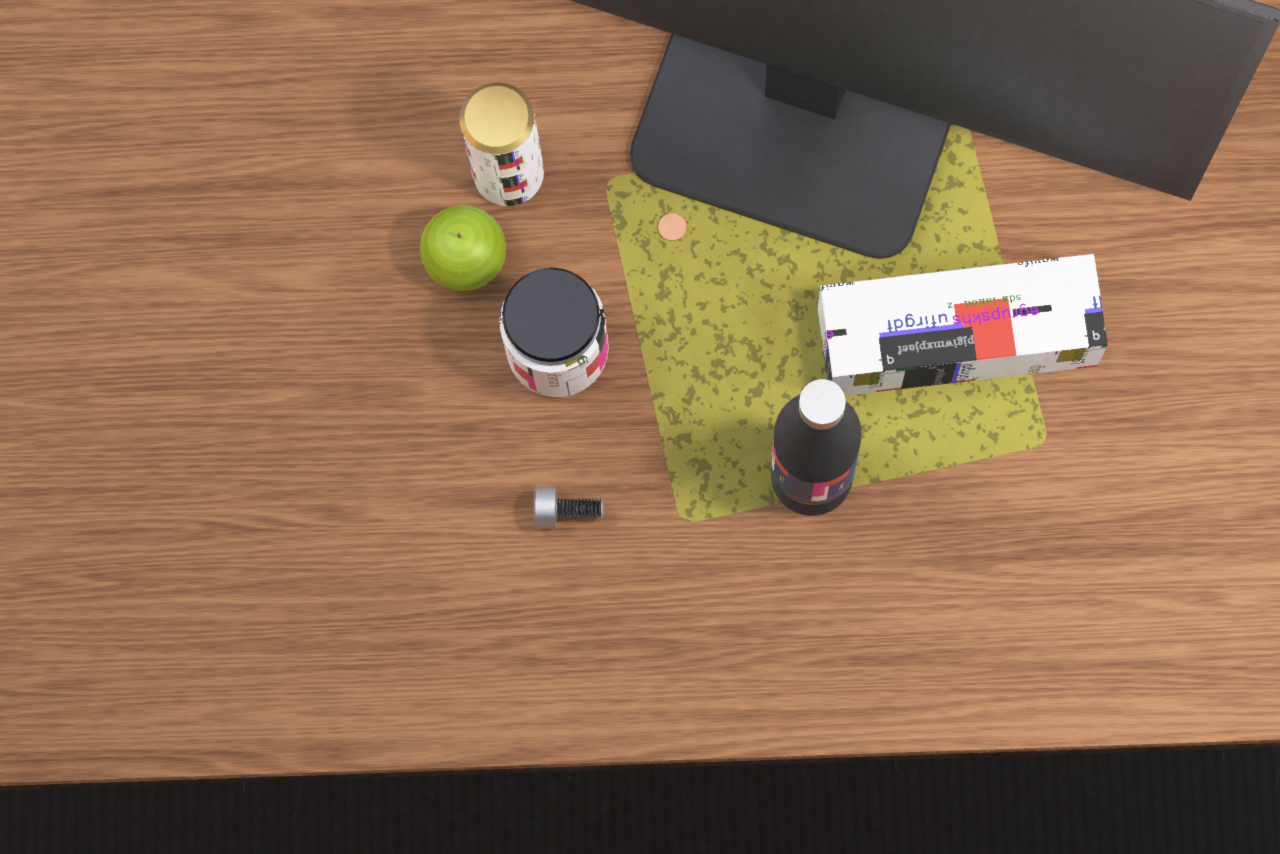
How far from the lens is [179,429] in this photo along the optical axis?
2.292m

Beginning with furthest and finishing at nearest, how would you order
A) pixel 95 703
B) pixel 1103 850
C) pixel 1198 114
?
pixel 1103 850
pixel 95 703
pixel 1198 114

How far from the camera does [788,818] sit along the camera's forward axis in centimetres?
294.8

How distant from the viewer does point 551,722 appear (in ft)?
7.339

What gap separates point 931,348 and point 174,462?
0.558m

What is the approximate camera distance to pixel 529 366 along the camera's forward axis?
2212mm

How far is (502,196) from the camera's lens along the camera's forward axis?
7.533ft

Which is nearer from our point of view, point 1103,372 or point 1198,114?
point 1198,114

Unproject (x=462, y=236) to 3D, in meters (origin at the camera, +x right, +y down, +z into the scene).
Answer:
(-0.128, -0.138, 2.260)

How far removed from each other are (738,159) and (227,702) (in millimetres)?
547

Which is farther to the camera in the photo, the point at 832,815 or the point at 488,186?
the point at 832,815

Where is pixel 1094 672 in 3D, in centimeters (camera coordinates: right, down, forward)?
(32.5, 17.6, 223.6)

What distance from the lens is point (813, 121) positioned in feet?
7.621

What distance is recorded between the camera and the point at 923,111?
2.210 m

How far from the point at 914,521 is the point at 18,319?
2.224 feet

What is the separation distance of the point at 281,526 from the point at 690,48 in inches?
18.47

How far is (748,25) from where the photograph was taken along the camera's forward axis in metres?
2.164
